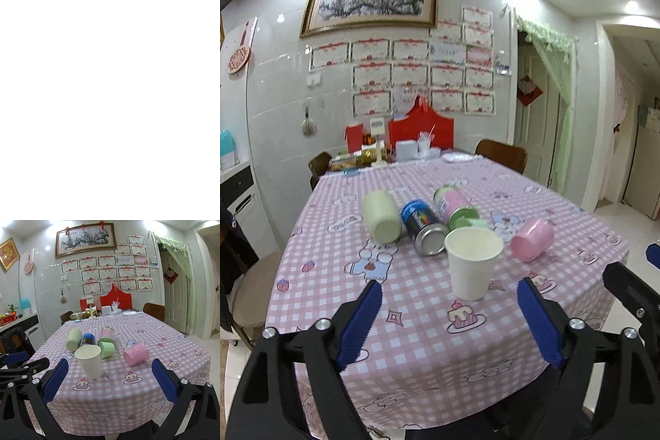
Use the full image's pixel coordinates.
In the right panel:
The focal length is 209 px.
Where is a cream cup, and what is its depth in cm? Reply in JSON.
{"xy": [381, 220], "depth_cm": 36.0}
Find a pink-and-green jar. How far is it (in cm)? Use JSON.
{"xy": [455, 206], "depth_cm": 40.2}
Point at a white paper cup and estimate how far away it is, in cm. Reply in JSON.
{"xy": [473, 262], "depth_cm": 23.5}
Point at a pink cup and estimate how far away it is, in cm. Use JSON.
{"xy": [533, 238], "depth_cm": 33.0}
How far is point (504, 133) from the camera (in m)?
1.643
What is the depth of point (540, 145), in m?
2.234
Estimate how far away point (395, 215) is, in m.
0.382
